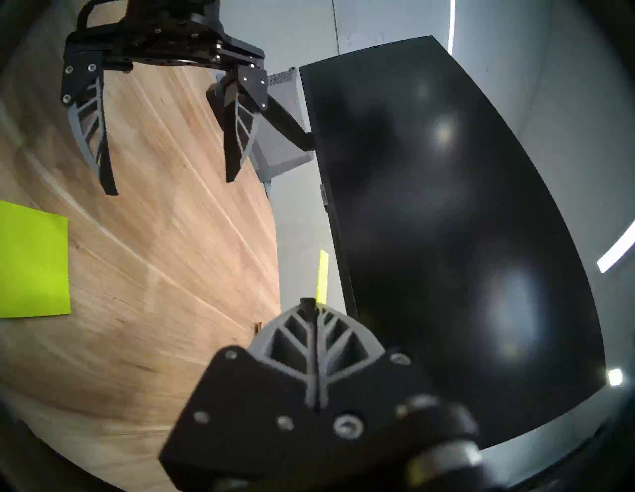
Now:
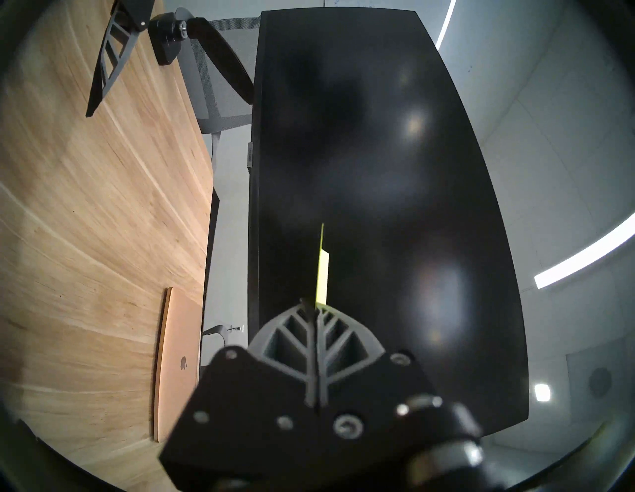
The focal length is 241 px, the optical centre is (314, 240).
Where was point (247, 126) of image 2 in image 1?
[287, 169]
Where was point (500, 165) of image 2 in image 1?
[540, 154]
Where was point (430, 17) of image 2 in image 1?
[435, 24]
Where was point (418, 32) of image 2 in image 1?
[442, 54]
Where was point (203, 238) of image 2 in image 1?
[276, 276]
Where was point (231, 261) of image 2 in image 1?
[290, 296]
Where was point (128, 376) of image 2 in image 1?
hidden
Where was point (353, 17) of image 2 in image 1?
[381, 54]
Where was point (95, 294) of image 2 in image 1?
[209, 333]
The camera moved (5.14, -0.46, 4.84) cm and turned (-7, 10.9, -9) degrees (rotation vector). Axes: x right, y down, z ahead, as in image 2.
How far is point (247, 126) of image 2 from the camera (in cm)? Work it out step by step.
In image 1: (287, 169)
Lens distortion: small
With the camera's turn undone = (287, 169) rotated by (7, -10.9, 9) degrees = (252, 125)
Shift in x = 252 - 247 = 5 px, too small to triangulate
Depth by eye: about 214.5 cm
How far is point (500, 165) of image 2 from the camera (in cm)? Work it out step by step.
In image 1: (540, 154)
Lens distortion: too large to triangulate
Depth by eye: about 209.5 cm
